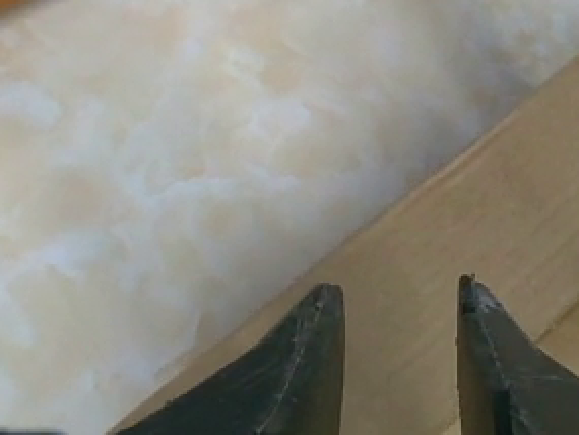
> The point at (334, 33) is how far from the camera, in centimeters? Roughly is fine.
The point at (334, 33) is at a depth of 31 cm.
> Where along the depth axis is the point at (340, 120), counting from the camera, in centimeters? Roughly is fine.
The point at (340, 120) lies at roughly 30 cm from the camera.
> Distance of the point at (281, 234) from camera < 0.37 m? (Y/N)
Y
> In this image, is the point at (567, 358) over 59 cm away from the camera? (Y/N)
N
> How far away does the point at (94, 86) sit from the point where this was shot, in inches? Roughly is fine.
The point at (94, 86) sits 12 in from the camera.
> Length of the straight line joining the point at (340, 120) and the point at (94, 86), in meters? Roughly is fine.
The Euclidean distance from the point at (340, 120) to the point at (94, 86) measures 0.09 m.
